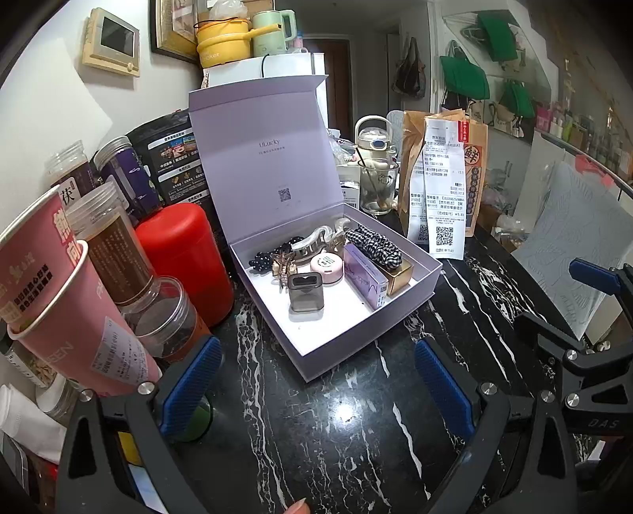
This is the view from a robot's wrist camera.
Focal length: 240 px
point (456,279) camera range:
13.9 inches
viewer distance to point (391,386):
9.4 inches
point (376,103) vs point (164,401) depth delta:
104.5 inches
